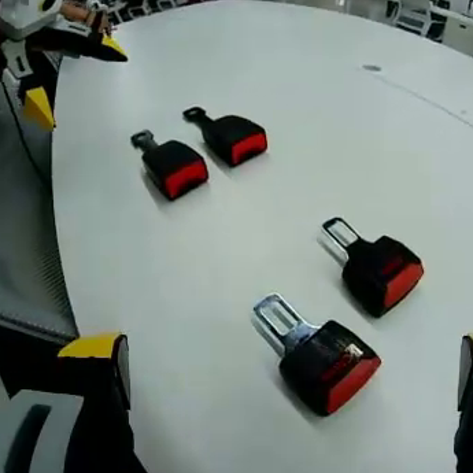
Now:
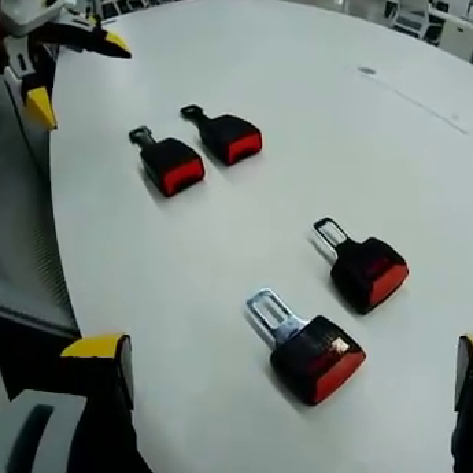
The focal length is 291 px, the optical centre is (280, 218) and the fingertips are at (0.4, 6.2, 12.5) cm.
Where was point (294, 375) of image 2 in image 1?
[305, 383]
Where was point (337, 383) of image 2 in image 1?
[351, 391]
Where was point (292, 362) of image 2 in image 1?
[303, 370]
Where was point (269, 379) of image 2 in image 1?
[278, 387]
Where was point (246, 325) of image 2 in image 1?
[253, 332]
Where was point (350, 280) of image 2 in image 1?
[363, 282]
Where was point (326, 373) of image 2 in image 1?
[340, 381]
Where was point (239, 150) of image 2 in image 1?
[243, 150]
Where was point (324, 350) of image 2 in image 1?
[336, 357]
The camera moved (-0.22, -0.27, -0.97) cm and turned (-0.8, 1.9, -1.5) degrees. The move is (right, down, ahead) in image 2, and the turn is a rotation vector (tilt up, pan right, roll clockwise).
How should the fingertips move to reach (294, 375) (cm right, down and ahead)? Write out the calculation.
Match in image 1: (305, 383)
Lens distortion: too large to triangulate
Estimated depth ≈ 16.0 cm
Right of the camera ≈ 0.9 cm
Down from the camera ≈ 9.6 cm
From the fingertips = (right, down, depth) - fingertips = (0.9, 9.6, 16.0) - (0.4, 6.2, 12.5) = (0.5, 3.4, 3.5) cm
Would closing now pinch that exact spot? no
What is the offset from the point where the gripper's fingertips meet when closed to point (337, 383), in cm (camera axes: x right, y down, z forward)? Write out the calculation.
Match in image 1: (351, 391)
Lens distortion: too large to triangulate
Estimated depth ≈ 16.2 cm
Right of the camera ≈ 3.7 cm
Down from the camera ≈ 10.5 cm
From the fingertips = (right, down, depth) - fingertips = (3.7, 10.5, 16.2) - (0.4, 6.2, 12.5) = (3.3, 4.3, 3.7) cm
Would closing now pinch that exact spot? no
